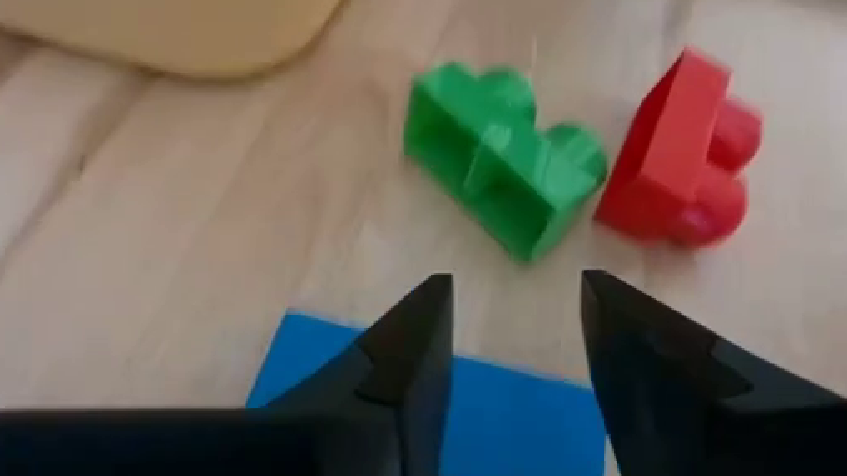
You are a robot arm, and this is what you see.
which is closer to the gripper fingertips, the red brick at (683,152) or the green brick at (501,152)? the green brick
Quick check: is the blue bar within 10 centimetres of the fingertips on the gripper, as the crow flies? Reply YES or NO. YES
